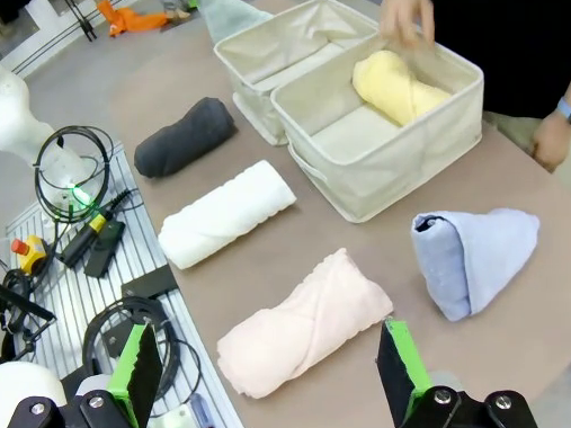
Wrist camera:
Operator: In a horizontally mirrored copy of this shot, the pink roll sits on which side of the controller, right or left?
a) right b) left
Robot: b
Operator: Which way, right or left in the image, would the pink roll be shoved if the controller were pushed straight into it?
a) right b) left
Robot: a
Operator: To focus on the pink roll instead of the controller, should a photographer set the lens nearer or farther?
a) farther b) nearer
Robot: b
